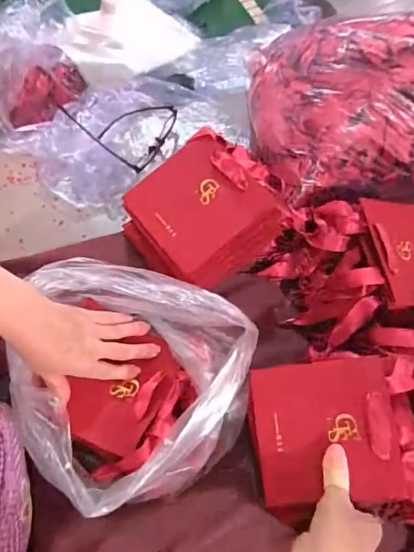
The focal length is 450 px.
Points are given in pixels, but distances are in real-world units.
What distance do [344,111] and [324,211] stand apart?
0.435ft

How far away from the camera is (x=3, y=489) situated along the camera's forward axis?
0.389 meters

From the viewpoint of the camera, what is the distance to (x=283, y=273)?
0.611m

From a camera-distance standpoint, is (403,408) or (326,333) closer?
(403,408)

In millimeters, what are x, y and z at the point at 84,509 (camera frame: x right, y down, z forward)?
(-111, 213, 393)

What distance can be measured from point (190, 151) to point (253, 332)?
0.265 m

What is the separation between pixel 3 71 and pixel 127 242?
54.5 centimetres

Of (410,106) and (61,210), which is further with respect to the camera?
(61,210)

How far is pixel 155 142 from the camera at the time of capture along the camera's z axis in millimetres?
700

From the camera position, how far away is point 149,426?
0.468 metres

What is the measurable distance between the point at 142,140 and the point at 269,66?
0.715 feet

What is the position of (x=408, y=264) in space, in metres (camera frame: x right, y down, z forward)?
(0.242, -0.012, 0.542)

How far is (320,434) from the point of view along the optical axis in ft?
1.532

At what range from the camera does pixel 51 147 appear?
672mm

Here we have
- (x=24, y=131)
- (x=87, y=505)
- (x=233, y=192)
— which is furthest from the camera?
(x=24, y=131)

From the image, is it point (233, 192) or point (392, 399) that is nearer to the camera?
point (392, 399)

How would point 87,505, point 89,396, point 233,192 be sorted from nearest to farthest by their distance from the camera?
point 87,505 < point 89,396 < point 233,192

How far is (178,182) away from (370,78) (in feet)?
0.907

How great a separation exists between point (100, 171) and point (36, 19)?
504 mm

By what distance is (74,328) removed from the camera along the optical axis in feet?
1.488

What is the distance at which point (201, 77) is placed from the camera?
3.186 feet

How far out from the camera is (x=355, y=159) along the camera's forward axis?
61.1 centimetres

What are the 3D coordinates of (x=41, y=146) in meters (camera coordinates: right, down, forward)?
(-0.249, -0.194, 0.677)
